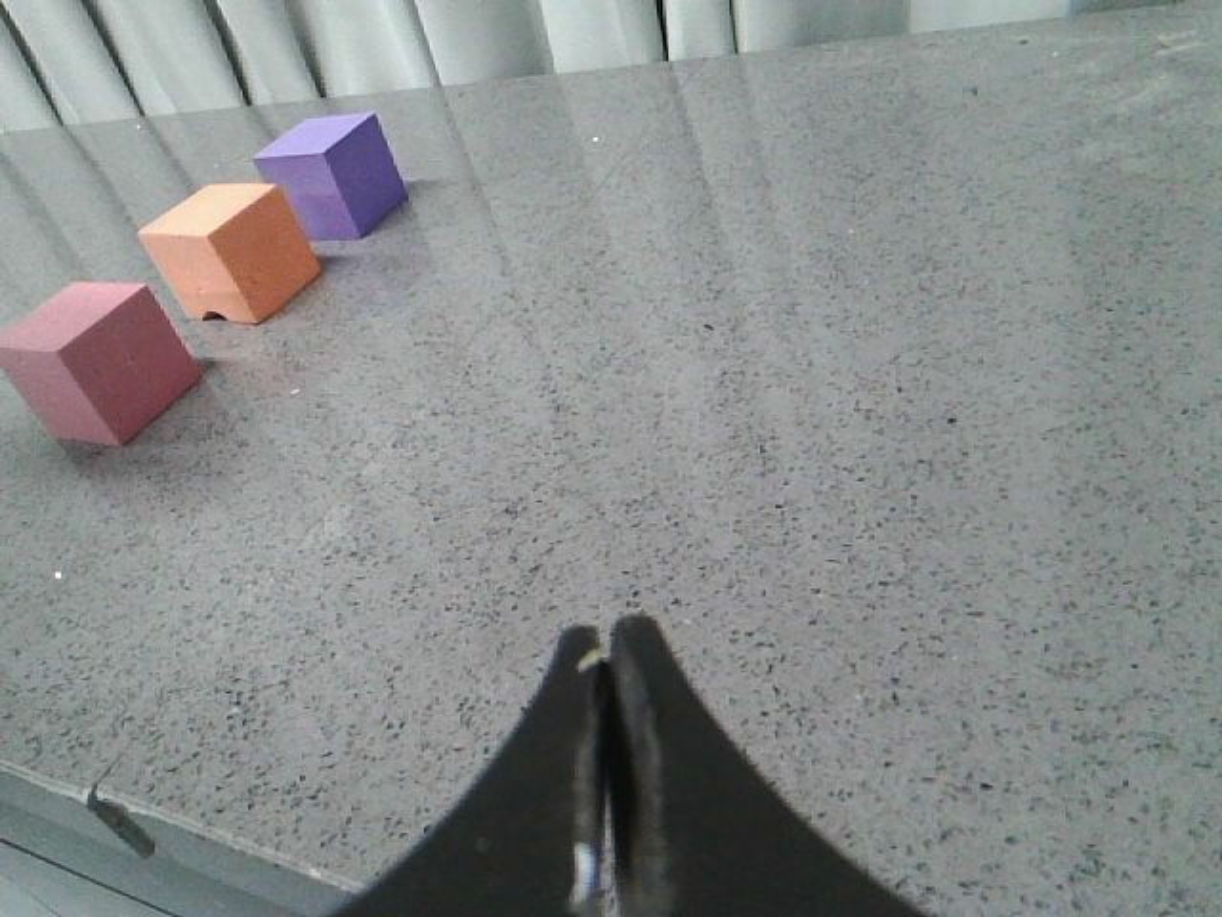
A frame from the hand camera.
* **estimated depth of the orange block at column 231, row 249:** 51.9 centimeters
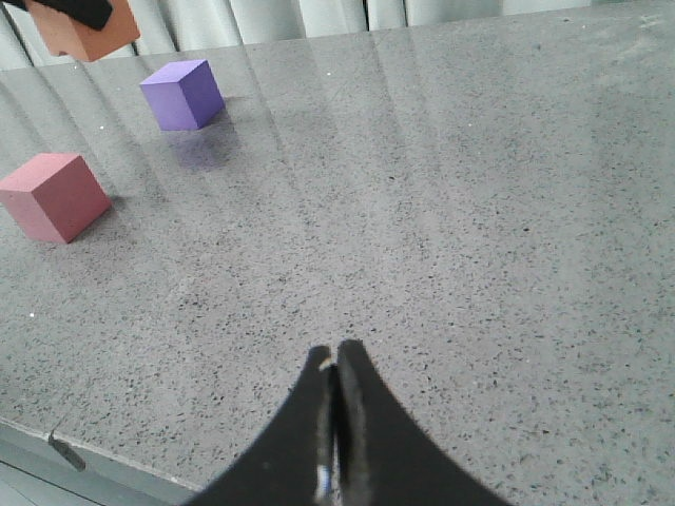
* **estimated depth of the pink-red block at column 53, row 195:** 45.1 centimeters
